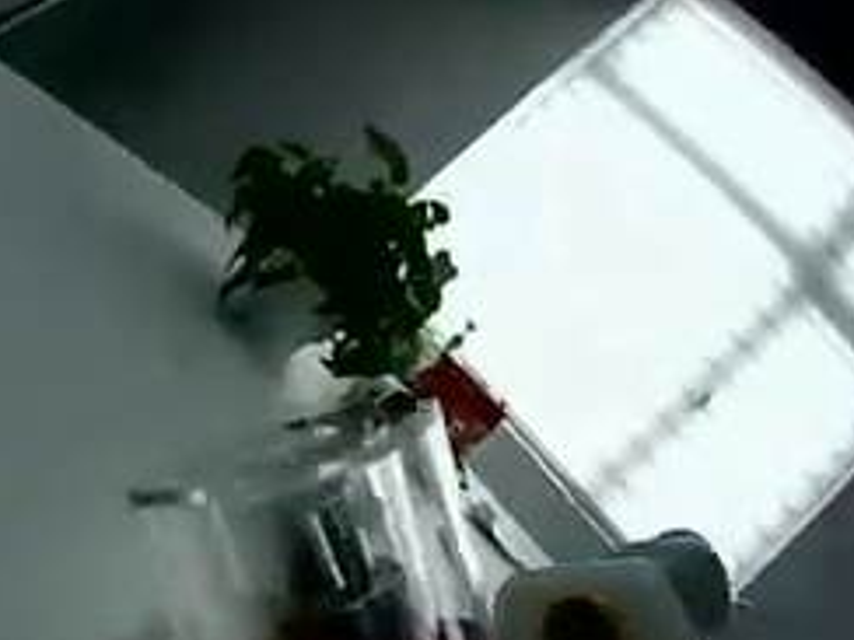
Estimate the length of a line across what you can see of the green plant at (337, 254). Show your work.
Actual size ≈ 30.5 cm
Opposite edges: (337, 166), (337, 372)
Size in pixels = 372 − 166 = 206 px
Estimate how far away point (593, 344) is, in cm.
243.8
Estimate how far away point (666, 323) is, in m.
2.381
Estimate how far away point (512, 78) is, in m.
2.537
